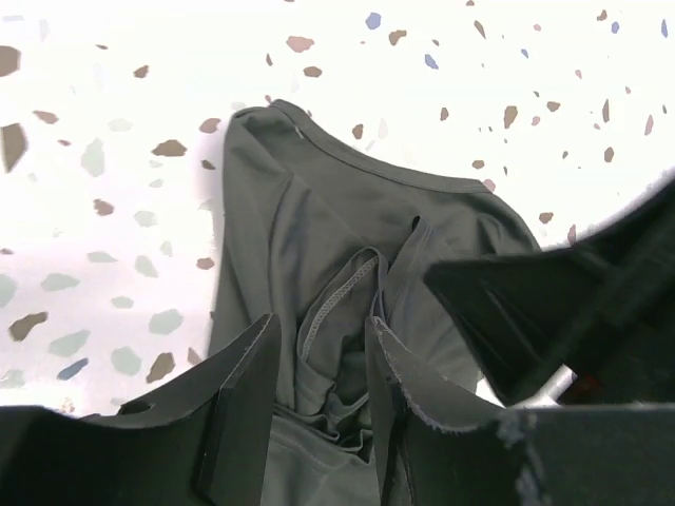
### How far is the t-shirt at (317, 211) from me, looking through this camera? (Unit: millimetres) Reply in plain English.
It's roughly 285 mm from the lens.

### Estimate the distance from the camera to the spot at pixel (341, 245). (Unit: millimetres) Reply in plain English.
Looks like 292 mm.

### Figure out the depth difference between the spot at pixel (181, 378) and the closer spot at pixel (579, 456)
(Unit: millimetres) Reply in plain English.
Something like 57 mm.

